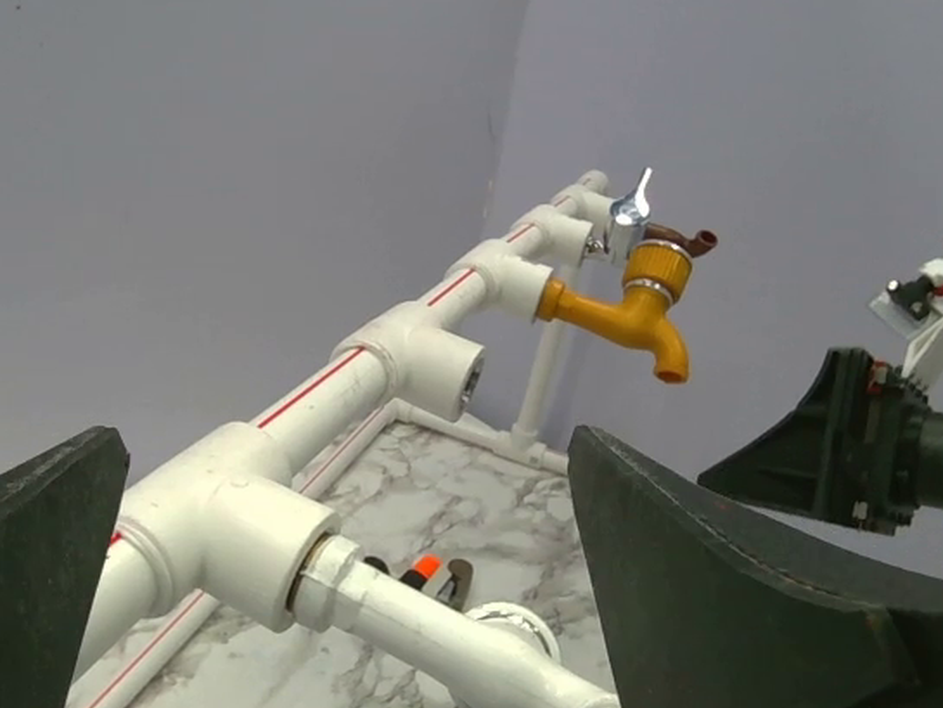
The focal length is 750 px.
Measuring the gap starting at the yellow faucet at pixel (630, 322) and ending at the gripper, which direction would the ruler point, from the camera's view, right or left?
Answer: Left.
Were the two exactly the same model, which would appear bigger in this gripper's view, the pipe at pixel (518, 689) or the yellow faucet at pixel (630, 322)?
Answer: The pipe.
